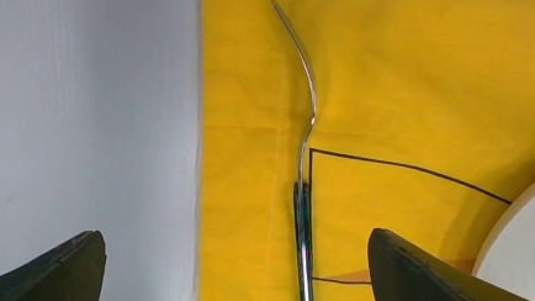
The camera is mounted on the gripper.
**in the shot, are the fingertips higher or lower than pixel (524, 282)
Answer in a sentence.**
In the shot, the fingertips appear higher than pixel (524, 282).

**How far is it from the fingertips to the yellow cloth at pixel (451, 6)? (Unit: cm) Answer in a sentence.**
The yellow cloth at pixel (451, 6) sits 16.8 cm from the gripper's fingertips.

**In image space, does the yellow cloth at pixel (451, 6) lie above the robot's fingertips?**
Yes.

